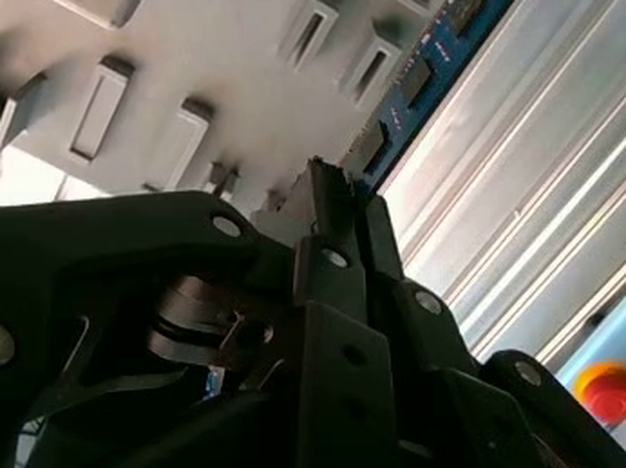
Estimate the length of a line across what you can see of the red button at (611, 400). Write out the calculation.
Real size ≈ 3.0 cm
Endpoints: (600, 375), (620, 421)
Size in pixels = sqrt((620 - 600)^2 + (421 - 375)^2) = 50 px
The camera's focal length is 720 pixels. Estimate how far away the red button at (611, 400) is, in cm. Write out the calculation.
Distance from the camera = focal length * real size / size in pixels = 720 * 3.0 / 50 = 43.2 cm
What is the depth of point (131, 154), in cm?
40.2
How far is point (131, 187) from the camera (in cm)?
41.2
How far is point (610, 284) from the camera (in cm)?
44.0
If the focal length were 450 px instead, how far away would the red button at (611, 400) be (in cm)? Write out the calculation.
Distance from the camera = focal length * real size / size in pixels = 450 * 3.0 / 50 = 27.0 cm
